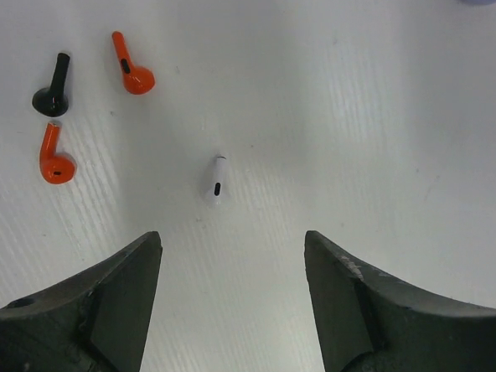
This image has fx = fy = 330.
Is a rightward sweep from the image centre the one that risks meeting the black earbud at column 49, row 100? Answer: No
Suppose an object were set at the exact midpoint of the white earbud at column 215, row 193 and the black earbud at column 49, row 100. Would it show up right of the white earbud at column 215, row 193 in the image? Answer: No
If you slide a sheet of paper down over the printed photo from its top edge, which of the white earbud at column 215, row 193 or the black earbud at column 49, row 100 gets hidden first? Answer: The black earbud
